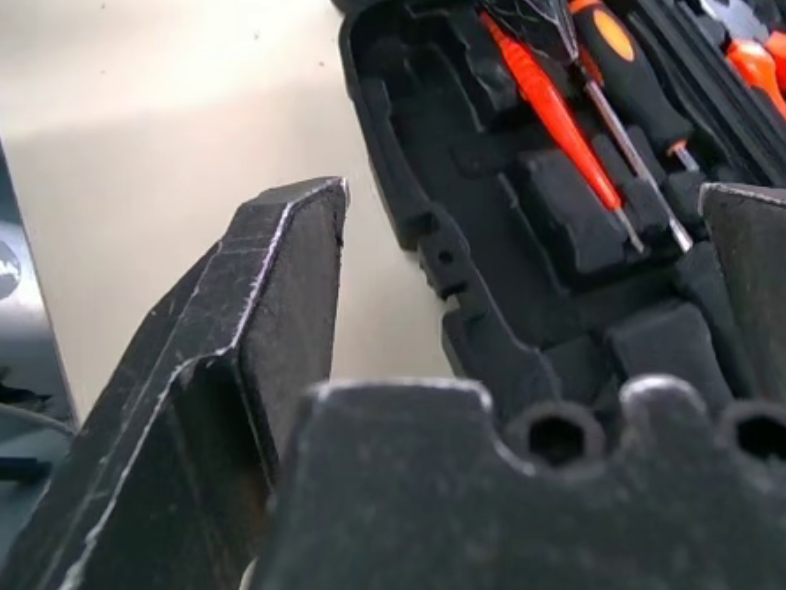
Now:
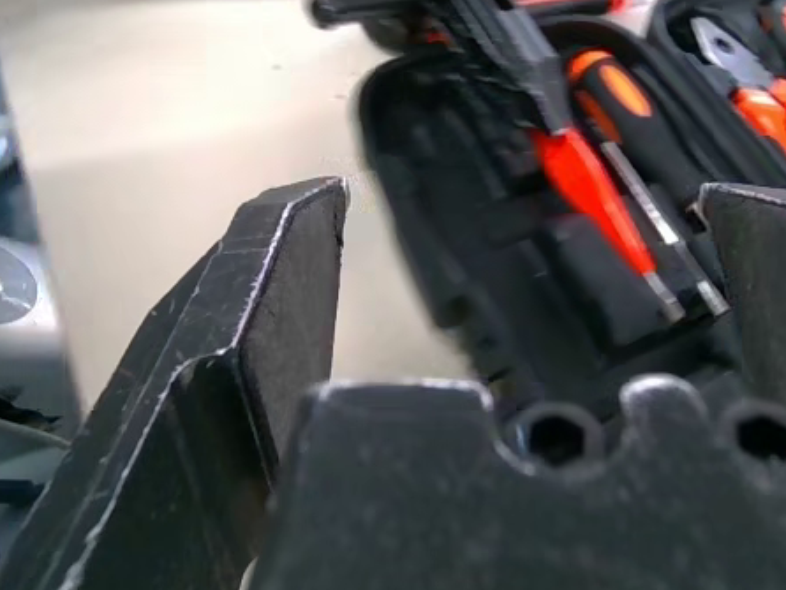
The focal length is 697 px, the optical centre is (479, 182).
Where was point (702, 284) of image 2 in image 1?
[671, 222]
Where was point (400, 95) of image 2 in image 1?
[387, 28]
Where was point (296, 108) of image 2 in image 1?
[288, 39]
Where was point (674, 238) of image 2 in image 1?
[647, 177]
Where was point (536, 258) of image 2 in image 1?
[508, 189]
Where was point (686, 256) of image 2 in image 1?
[657, 194]
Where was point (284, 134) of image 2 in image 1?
[274, 63]
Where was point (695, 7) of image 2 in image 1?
out of view
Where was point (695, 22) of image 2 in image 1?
out of view
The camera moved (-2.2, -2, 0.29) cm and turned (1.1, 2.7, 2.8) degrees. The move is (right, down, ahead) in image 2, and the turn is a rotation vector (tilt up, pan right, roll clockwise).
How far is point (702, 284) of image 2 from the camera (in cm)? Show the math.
In image 1: (671, 222)
Lens distortion: small
With the camera's turn undone = (671, 222) rotated by (-1.1, -2.7, -2.8) degrees = (638, 226)
Parallax in x = 638 - 702 = -64 px
Pixels from centre = 638 - 479 = 159 px
Depth = (focal length * move right - pixels from centre * move ahead) / parallax = (697 * (-2.2) - 159 * 0.29) / (-64) = (-1533.4 - 46.11) / (-64) = -1579.51 / (-64) = 24.7 cm
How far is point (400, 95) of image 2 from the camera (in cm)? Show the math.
In image 1: (387, 28)
Lens distortion: small
With the camera's turn undone = (387, 28) rotated by (-1.1, -2.7, -2.8) degrees = (347, 46)
Parallax in x = 347 - 400 = -53 px
Pixels from centre = 347 - 479 = -132 px
Depth = (focal length * move right - pixels from centre * move ahead) / parallax = (697 * (-2.2) - (-132) * 0.29) / (-53) = (-1533.4 - (-38.28)) / (-53) = -1495.12 / (-53) = 28.2 cm
